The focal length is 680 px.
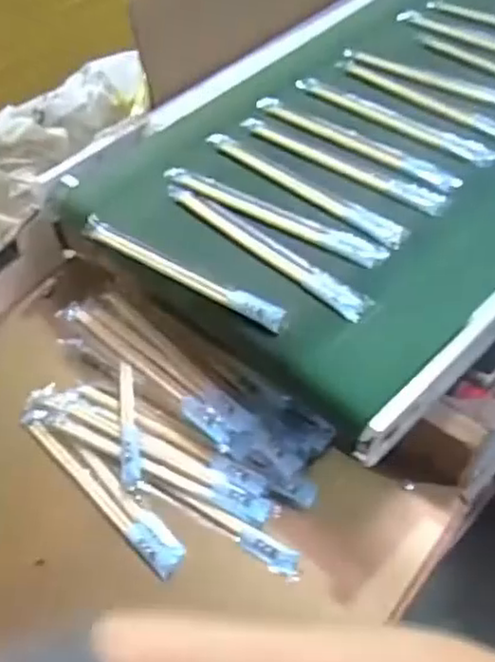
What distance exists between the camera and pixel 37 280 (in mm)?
745

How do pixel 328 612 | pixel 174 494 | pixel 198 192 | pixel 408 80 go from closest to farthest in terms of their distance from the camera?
1. pixel 328 612
2. pixel 174 494
3. pixel 198 192
4. pixel 408 80

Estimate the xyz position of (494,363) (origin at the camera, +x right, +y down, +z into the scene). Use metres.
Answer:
(0.232, 0.031, 0.639)

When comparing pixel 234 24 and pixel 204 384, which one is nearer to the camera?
pixel 204 384

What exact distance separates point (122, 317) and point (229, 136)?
0.694 feet

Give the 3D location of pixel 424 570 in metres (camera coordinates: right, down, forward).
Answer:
(0.143, 0.193, 0.539)

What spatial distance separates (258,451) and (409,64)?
1.562 ft

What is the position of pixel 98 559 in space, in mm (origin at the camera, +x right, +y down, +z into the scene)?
(-126, 193, 566)

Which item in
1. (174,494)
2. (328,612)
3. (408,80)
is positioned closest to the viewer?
(328,612)

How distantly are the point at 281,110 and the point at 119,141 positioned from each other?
0.170 meters

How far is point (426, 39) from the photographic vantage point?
799mm

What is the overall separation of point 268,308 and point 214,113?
0.272 meters

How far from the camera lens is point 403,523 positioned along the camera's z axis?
0.561 metres

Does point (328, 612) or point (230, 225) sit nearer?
point (328, 612)

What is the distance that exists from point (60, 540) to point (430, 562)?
0.309 meters

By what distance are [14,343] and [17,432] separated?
0.109 m

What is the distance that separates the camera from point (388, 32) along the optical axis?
2.651 feet

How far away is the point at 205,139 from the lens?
0.696 meters

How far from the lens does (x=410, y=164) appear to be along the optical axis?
2.163ft

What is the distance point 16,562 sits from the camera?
55.9cm

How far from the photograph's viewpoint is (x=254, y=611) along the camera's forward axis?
53.9 cm

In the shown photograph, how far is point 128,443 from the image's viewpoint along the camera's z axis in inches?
23.38
